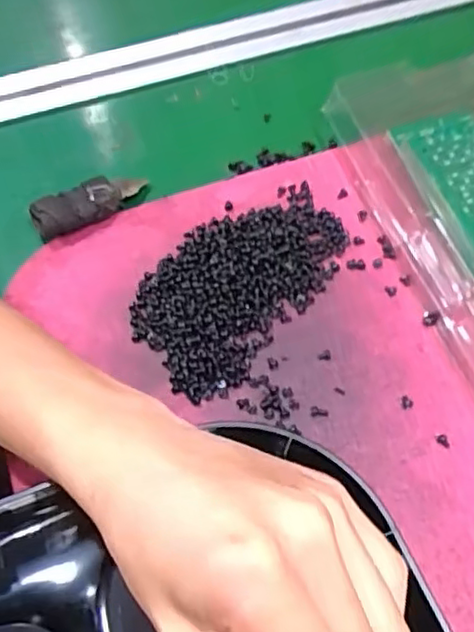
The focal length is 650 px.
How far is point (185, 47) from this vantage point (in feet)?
1.553

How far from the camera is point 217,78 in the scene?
1.460ft

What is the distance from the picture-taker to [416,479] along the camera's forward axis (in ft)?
1.067

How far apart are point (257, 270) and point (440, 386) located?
0.114 metres

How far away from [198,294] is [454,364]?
5.50 inches

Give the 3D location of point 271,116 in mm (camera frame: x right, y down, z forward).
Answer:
(22, -129, 434)

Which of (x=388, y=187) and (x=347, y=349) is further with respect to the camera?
(x=388, y=187)

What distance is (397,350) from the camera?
35.7 cm

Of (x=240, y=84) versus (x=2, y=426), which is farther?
(x=240, y=84)

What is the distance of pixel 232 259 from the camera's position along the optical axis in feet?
1.193

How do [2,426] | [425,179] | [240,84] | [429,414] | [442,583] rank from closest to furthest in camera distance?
1. [2,426]
2. [442,583]
3. [429,414]
4. [425,179]
5. [240,84]

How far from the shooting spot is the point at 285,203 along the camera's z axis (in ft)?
1.297

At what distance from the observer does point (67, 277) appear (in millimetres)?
363

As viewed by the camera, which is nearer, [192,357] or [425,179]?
[192,357]

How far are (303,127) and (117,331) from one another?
0.612ft

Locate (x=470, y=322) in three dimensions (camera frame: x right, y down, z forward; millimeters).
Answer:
(123, 4, 359)

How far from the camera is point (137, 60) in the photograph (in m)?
0.464

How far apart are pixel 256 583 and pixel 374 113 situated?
1.154ft

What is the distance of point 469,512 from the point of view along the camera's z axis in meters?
0.317

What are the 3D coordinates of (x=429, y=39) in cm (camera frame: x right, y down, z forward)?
(13.2, -19.1, 47.4)

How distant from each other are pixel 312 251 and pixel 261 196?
49 millimetres

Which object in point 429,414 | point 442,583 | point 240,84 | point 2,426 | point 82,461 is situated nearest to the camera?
point 82,461

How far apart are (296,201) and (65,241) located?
0.454 ft
